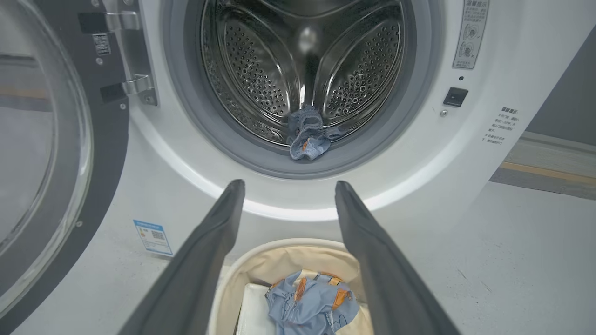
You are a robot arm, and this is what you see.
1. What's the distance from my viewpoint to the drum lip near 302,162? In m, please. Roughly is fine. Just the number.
0.40
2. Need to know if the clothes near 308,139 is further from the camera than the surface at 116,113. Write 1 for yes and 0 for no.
1
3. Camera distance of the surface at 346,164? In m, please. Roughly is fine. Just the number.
0.37
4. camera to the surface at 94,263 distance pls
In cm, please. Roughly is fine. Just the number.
57
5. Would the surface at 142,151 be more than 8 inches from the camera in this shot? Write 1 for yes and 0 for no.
1
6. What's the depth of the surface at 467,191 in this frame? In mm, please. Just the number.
356
